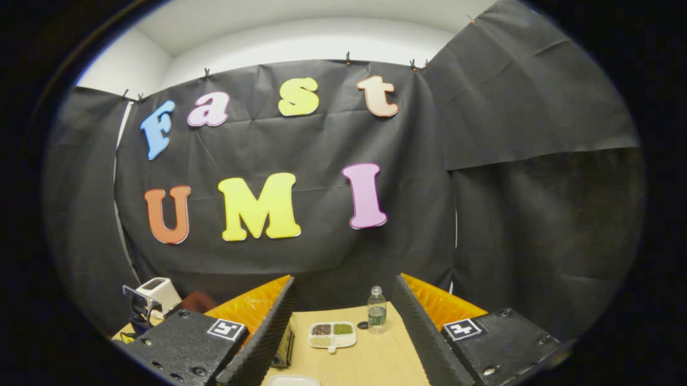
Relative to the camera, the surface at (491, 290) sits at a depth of 22.6 inches.
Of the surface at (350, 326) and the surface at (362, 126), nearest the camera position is the surface at (350, 326).
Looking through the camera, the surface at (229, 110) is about 31.6 inches away.
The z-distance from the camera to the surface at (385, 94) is 36.7 inches.
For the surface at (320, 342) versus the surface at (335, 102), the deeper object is the surface at (335, 102).
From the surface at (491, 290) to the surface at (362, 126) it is 40.2 inches.
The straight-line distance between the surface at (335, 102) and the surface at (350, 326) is 43.2 inches.
